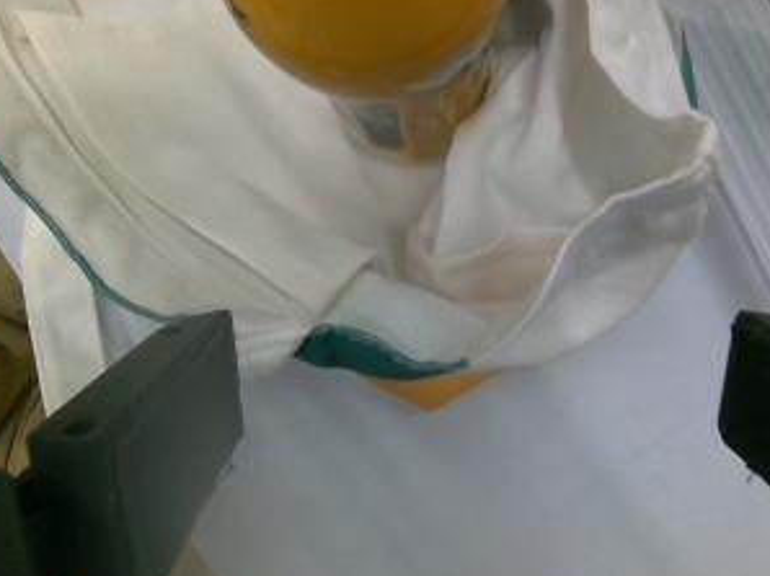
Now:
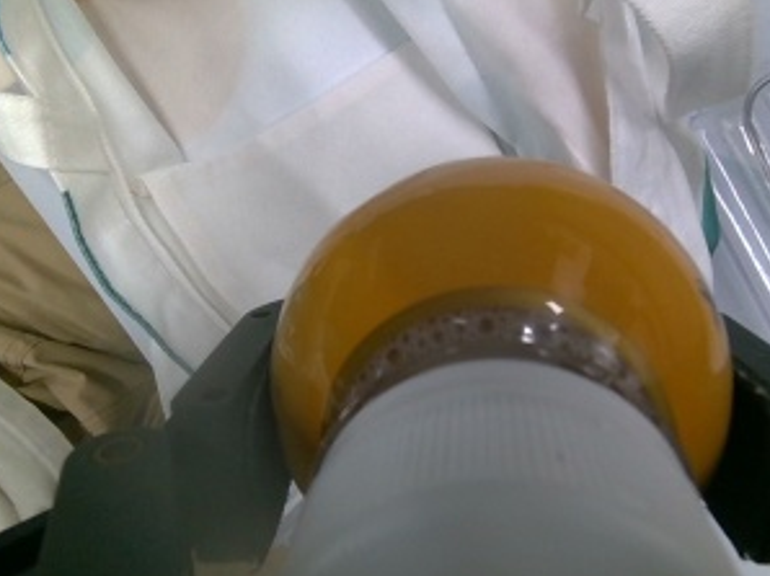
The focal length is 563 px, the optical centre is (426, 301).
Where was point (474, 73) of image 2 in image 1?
out of view
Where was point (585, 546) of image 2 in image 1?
out of view
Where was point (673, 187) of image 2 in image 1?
[650, 18]
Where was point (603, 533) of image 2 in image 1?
out of view
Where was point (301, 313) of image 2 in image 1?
moved
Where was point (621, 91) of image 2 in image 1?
out of view
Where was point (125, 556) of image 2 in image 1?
on the gripper
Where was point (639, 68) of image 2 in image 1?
out of view
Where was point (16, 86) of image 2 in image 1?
out of view
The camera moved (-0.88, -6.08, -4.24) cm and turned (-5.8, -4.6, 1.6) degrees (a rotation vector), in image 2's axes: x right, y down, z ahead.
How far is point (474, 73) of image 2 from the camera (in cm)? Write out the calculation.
In image 1: out of view, so can't triangulate
Depth ≈ 21.3 cm
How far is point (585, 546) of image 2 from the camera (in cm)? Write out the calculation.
In image 1: out of view, so can't triangulate
Depth ≈ 4.7 cm
